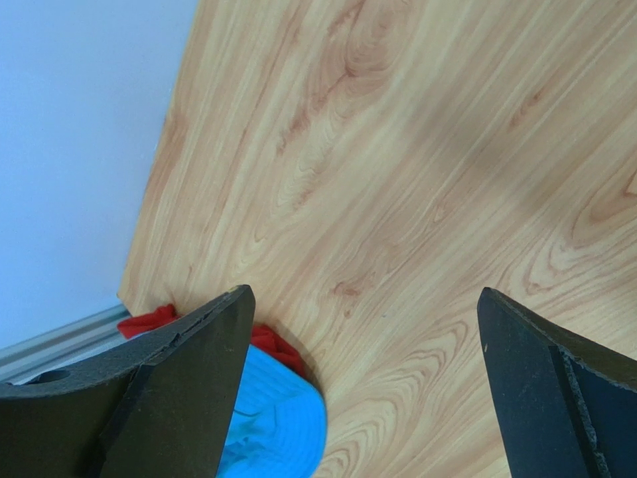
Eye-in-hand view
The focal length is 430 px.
Q: Determine if the blue hat is positioned left of the end effector. Return a boolean.
A: True
Q: Camera-to-blue hat range (meters)? A rough figure will do. Leave out the unit.
A: 0.43
